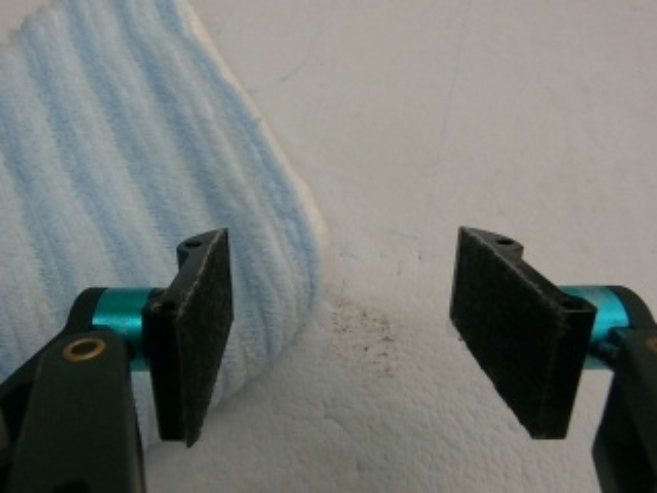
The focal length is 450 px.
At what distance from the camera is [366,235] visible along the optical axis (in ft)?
0.532

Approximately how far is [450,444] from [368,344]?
0.117ft

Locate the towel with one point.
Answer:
(68, 237)

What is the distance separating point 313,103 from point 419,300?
102 mm

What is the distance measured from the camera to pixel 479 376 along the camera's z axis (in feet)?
0.452

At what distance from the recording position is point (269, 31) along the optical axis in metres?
0.227

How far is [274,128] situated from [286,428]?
0.396 ft

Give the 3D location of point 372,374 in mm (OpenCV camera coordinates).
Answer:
(13, 38, 135)

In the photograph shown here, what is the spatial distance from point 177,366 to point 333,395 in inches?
2.88

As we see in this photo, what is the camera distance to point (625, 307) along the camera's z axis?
3.09 inches

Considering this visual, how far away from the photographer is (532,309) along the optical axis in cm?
7.6

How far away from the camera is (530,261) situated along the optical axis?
0.532 feet

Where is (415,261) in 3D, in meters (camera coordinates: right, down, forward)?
(0.030, 0.005, 0.158)

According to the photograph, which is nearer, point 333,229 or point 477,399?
point 477,399

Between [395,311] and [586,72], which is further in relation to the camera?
[586,72]

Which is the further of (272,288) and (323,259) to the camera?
(323,259)

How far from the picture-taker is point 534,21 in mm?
250

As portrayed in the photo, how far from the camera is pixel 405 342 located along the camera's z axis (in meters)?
0.141
